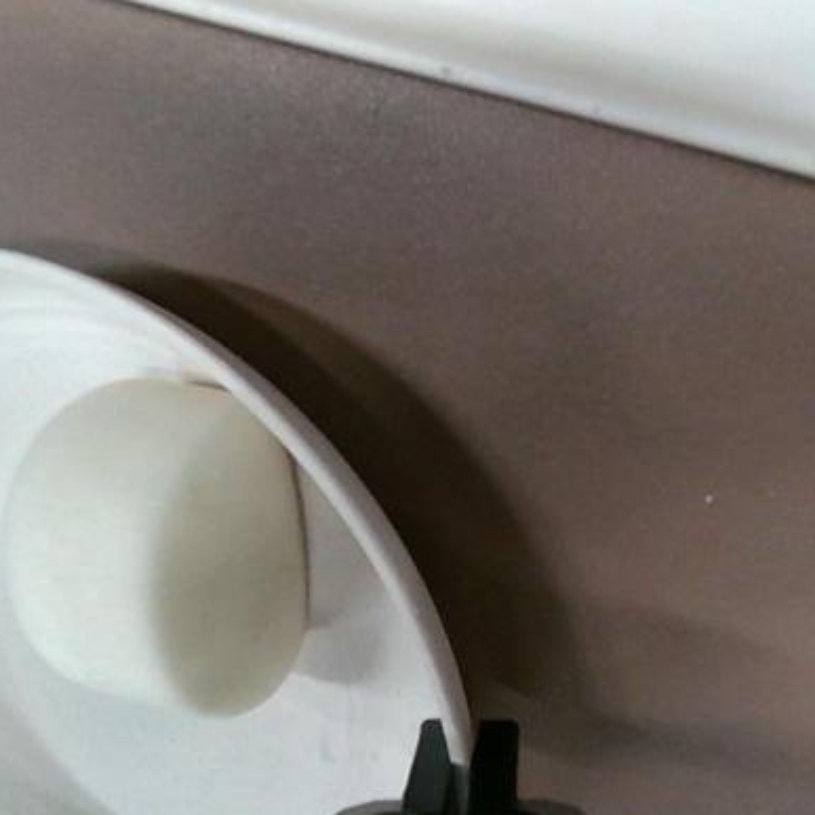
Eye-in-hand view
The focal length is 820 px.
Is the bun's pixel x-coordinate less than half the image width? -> yes
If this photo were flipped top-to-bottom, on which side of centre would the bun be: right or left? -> left
